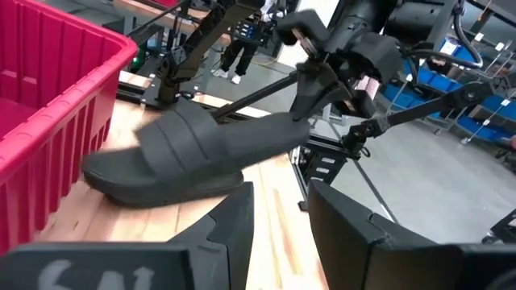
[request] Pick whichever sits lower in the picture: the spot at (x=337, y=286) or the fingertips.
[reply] The spot at (x=337, y=286) is lower in the picture.
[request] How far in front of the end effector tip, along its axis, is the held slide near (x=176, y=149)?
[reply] Roughly 21.0 centimetres ahead of the tips.
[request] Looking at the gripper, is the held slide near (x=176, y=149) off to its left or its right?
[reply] Left for the held slide near (x=176, y=149).
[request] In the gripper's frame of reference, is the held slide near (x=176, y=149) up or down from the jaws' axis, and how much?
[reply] You'd move 5.9 centimetres down.
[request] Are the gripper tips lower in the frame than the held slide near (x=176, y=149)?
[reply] Yes.
